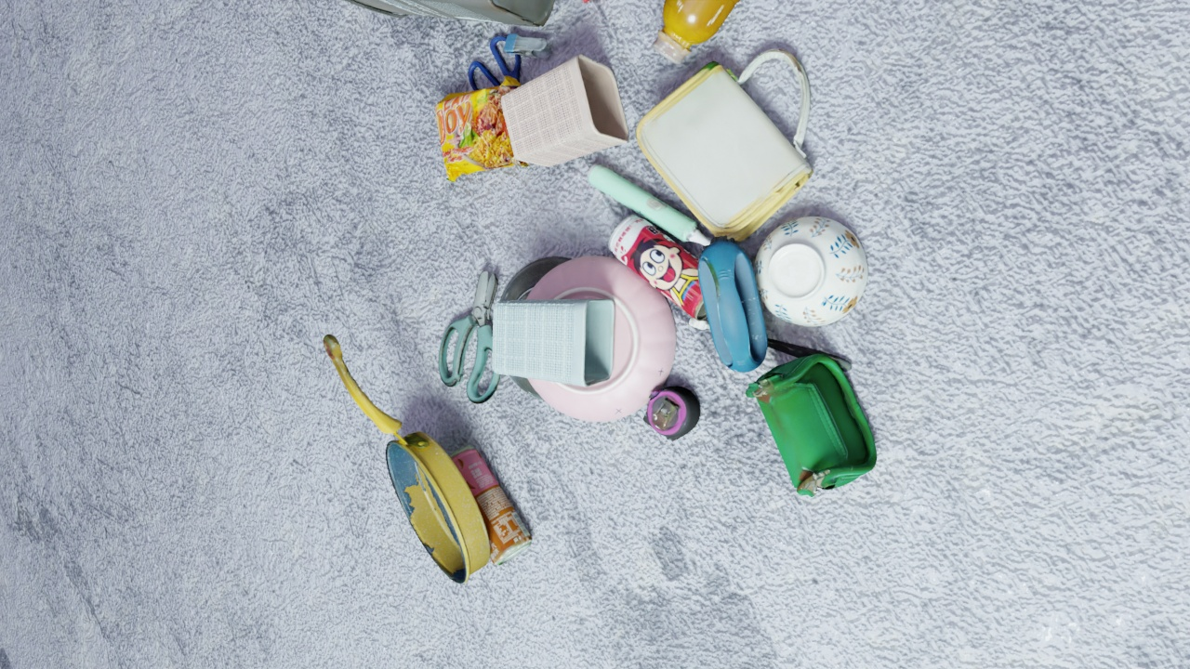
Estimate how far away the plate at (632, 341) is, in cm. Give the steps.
Edges: (601, 256), (601, 422)
Real size across the view: about 19.0 cm
Apparent size = 422 - 256 = 166 px
Focal length: about 850 px
Distance = focal length * real size / apparent size = 850 * 19.0 / 166 = 97.3 cm
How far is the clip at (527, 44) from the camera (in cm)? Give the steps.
Edges: (503, 42), (546, 49)
Real size across the view: about 5.2 cm
Apparent size = sqrt((546 - 503)^2 + (49 - 42)^2) = 44 px
Distance = focal length * real size / apparent size = 850 * 5.2 / 44 = 100.5 cm
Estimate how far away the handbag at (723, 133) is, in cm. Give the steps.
Edges: (665, 181), (802, 66)
Real size across the view: about 18.6 cm
Apparent size = sqrt((802 - 665)^2 + (181 - 66)^2) = 179 px
Distance = focal length * real size / apparent size = 850 * 18.6 / 179 = 88.3 cm
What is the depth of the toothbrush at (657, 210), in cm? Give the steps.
Edges: (589, 169), (710, 244)
Real size across the view: about 15.7 cm
Apparent size = sqrt((710 - 589)^2 + (244 - 169)^2) = 142 px
Distance = focal length * real size / apparent size = 850 * 15.7 / 142 = 94.0 cm
